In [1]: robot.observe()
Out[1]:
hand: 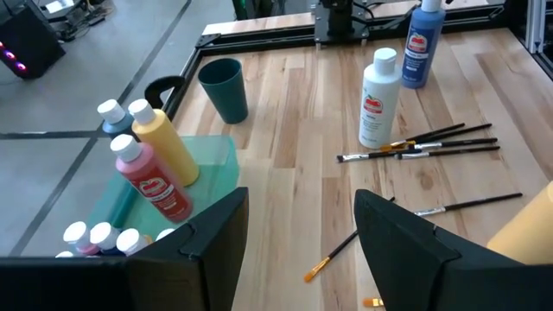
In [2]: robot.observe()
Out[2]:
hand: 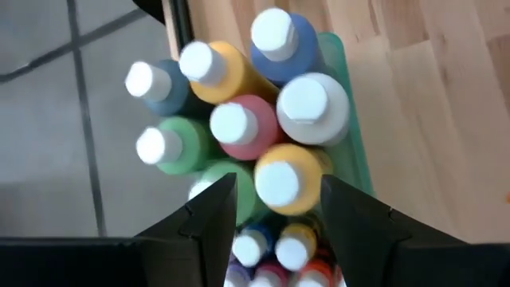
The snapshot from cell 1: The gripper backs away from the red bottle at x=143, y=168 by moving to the right.
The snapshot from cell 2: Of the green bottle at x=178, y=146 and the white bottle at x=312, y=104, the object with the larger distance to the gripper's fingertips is the green bottle.
